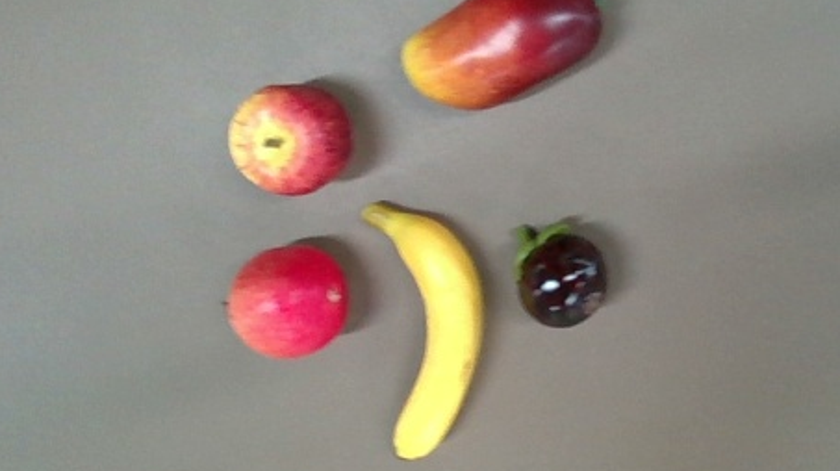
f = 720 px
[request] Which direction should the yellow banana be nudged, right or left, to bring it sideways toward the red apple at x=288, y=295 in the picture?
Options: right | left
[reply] left
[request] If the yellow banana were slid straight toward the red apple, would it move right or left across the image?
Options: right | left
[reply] left
